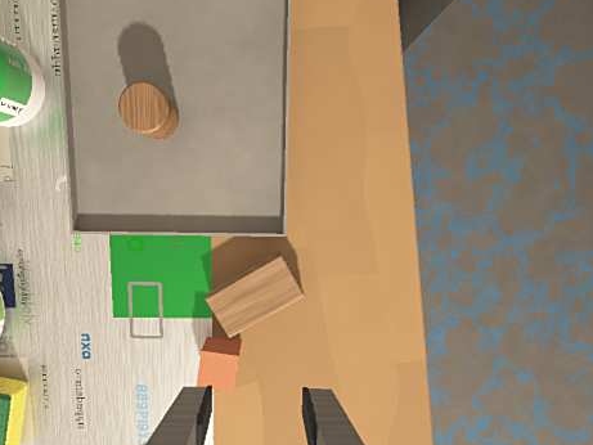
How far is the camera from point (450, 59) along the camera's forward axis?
1.08 m

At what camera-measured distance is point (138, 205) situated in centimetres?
27.3

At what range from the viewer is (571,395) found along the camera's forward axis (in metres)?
1.18

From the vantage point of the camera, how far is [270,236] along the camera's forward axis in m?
0.27

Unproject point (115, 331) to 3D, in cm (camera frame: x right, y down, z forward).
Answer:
(-14.0, 8.4, 28.1)

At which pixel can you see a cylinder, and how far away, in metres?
[148,111], 0.238 metres

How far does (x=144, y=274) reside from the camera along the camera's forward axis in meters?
0.28

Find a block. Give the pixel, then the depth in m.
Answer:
(255, 295), 0.266 m

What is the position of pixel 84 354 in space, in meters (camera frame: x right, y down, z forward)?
(-0.165, 0.102, 0.280)

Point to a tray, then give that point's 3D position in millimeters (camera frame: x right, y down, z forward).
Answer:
(209, 68), at (-61, -105, 270)

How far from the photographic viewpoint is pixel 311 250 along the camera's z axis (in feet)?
0.94

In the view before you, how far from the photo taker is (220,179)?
0.28 metres

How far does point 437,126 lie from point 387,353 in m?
0.92

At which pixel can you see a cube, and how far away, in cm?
[219,364], 26.1 cm

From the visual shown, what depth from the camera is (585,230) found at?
3.751 ft

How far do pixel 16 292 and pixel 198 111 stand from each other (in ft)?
0.63
